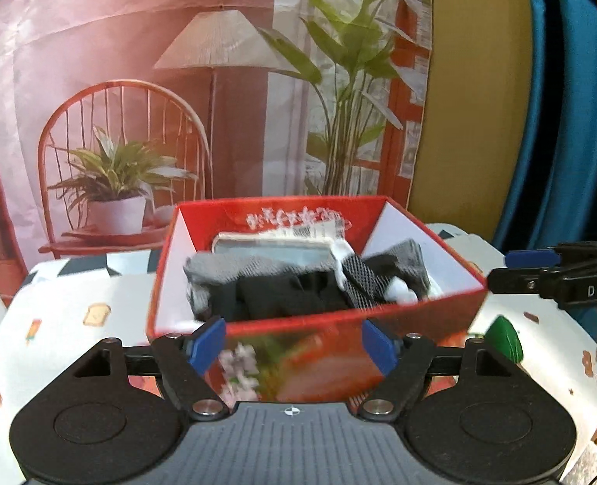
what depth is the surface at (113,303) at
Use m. 0.355
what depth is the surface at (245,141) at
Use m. 0.590
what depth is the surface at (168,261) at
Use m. 0.251
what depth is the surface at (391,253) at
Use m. 0.336
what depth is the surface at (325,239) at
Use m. 0.432
